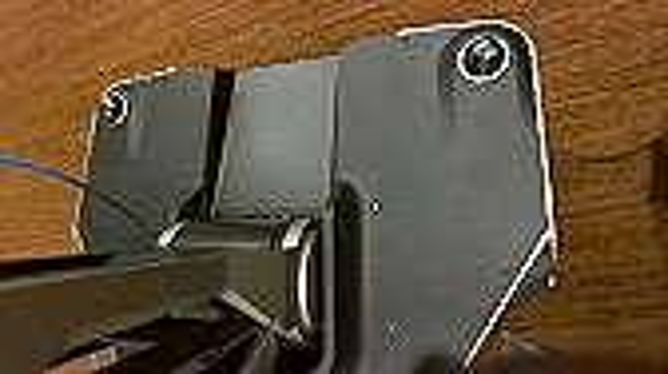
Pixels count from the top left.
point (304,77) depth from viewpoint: 51.1 cm
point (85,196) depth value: 56.4 cm
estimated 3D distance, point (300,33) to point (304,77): 24.4 cm
